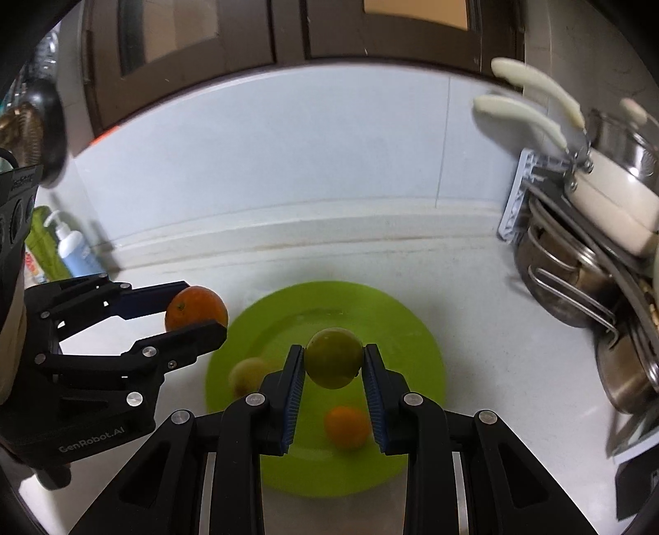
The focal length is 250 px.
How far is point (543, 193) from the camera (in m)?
0.229
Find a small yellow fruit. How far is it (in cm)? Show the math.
Position in the image: (333, 353)
Endpoints: (304, 358), (362, 358)
Size in the image = 362 - 304 = 58 px
True size ≈ 2.6 cm
Distance from the camera = focal length * true size / size in the image = 250 * 2.6 / 58 = 11.2 cm
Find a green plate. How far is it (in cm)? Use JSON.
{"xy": [291, 315], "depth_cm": 26.9}
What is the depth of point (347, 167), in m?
0.305
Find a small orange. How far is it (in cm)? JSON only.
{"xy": [197, 303], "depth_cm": 13.0}
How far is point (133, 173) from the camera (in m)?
0.267
